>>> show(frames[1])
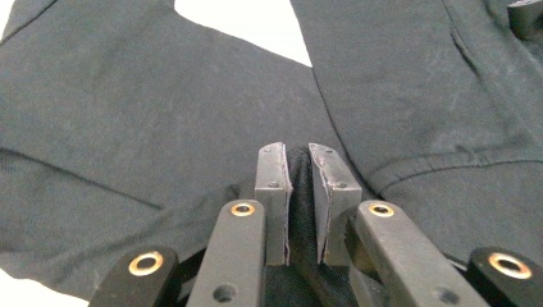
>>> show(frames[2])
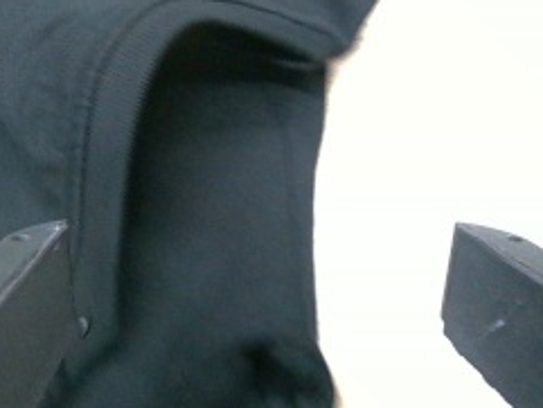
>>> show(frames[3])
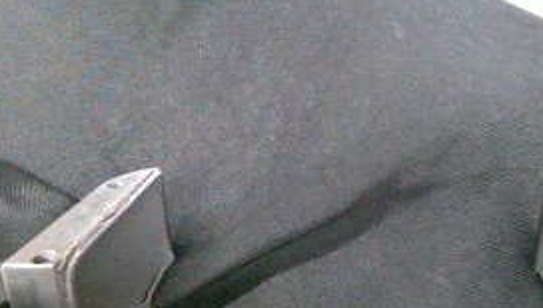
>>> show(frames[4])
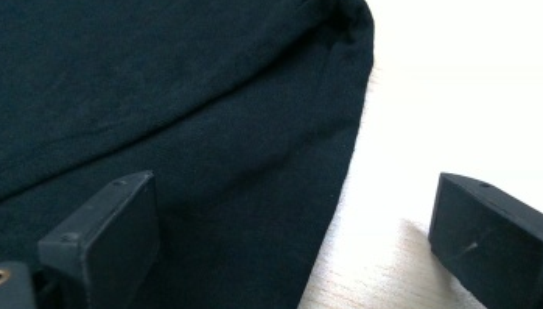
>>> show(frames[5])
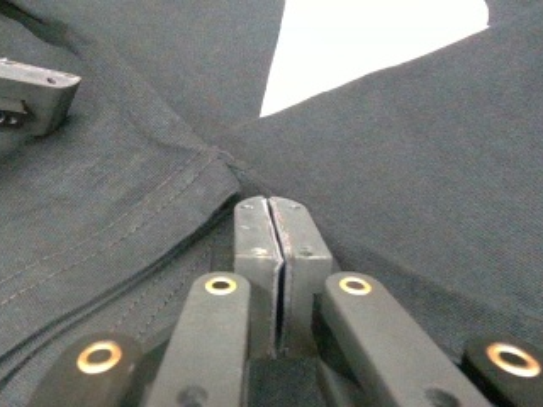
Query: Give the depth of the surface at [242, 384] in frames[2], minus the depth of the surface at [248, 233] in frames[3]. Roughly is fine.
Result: 37 mm
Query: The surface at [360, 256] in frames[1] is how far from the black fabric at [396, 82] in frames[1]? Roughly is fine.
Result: 131 mm
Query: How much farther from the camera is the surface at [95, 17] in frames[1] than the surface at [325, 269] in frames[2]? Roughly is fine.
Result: 49 mm
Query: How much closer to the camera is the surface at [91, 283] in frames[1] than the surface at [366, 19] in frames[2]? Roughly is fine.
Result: 93 mm
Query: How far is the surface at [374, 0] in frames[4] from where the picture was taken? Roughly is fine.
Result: 158 mm
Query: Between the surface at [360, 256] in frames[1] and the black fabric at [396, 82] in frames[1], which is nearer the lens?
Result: The surface at [360, 256] in frames[1]
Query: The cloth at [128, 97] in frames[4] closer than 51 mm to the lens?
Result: No
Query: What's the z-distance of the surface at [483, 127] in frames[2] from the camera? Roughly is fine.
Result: 165 mm
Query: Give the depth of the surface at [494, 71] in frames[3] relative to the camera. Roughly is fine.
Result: 119 mm
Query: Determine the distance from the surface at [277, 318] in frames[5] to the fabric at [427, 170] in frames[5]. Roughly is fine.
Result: 78 mm
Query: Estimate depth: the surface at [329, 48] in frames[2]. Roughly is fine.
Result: 177 mm
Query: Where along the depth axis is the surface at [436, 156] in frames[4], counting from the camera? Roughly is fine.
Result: 116 mm
